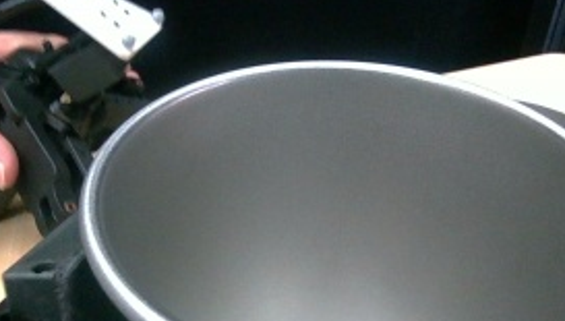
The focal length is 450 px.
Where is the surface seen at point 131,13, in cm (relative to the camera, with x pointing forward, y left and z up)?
(21.9, 7.2, 7.0)

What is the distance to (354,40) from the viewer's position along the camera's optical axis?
3.896 feet

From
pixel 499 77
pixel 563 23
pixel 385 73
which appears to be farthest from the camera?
pixel 563 23

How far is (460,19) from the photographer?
1.257 metres

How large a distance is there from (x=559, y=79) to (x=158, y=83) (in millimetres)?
865

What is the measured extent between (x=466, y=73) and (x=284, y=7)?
70.7 cm

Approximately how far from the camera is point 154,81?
107.7 cm

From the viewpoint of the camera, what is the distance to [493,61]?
136.9cm

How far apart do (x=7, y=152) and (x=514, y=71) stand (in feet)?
1.483

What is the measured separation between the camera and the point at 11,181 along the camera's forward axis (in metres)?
0.211

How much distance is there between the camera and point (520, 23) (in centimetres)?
132.5

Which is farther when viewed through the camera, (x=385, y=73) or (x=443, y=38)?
(x=443, y=38)

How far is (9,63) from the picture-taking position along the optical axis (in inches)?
8.75

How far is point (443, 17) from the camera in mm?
1237

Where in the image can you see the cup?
(371, 226)

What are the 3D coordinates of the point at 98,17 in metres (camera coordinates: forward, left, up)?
(0.205, 0.082, 0.063)

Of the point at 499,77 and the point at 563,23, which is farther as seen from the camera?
the point at 563,23

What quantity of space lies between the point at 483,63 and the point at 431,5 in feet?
0.936
